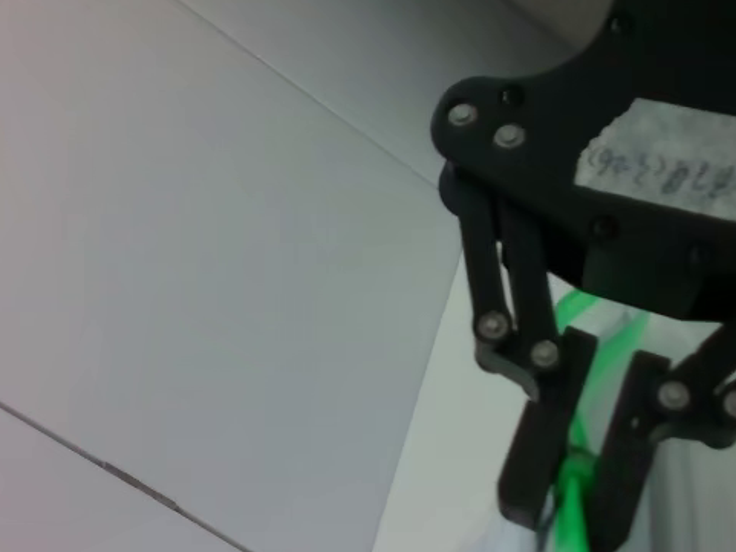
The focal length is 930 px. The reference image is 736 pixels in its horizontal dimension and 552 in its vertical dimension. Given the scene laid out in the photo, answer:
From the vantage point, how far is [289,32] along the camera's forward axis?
0.82 meters

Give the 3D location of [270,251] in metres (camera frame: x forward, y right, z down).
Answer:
(0.664, -0.070, -0.018)

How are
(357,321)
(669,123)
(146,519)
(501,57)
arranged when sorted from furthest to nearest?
(501,57) → (357,321) → (146,519) → (669,123)

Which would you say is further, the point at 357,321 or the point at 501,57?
the point at 501,57

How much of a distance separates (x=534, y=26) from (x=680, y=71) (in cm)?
95.8

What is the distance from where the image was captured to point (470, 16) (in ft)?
3.31

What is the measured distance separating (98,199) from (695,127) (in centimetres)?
50.6

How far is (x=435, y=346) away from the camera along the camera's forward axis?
0.69m

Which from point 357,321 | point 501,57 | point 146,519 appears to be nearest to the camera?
point 146,519

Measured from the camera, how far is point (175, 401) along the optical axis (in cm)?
55.4

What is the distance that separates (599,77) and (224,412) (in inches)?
17.32

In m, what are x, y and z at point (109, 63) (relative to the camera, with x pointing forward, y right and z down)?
(0.679, -0.187, -0.154)

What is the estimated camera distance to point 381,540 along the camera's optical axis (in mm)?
560

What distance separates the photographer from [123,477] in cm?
51.0

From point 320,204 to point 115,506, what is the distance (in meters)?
0.30

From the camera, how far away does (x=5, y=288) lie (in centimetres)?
53.7

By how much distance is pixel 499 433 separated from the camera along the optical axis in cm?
50.5

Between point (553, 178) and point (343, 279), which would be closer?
point (553, 178)

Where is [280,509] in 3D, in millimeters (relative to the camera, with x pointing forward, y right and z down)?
(552, -52, 139)

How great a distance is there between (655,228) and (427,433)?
46.0 cm

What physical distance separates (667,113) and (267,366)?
1.538 ft

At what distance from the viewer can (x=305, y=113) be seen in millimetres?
772
